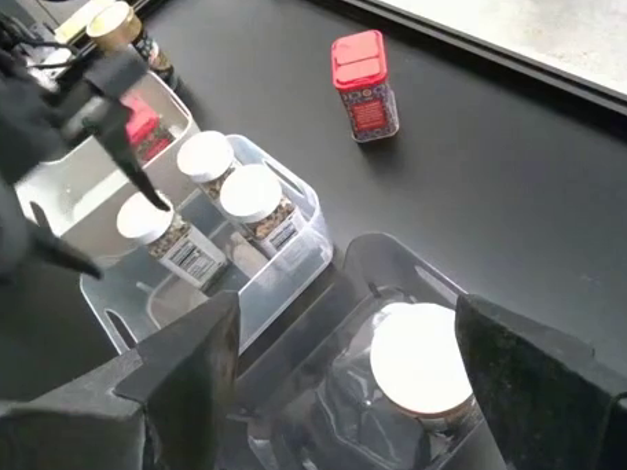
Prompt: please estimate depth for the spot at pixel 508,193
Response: 38.7 cm

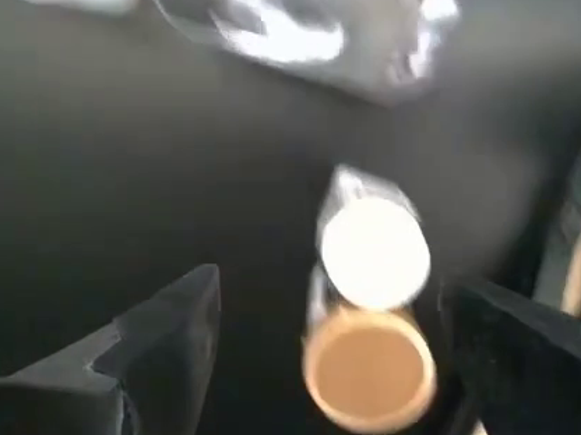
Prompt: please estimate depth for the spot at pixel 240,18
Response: 27.8 cm

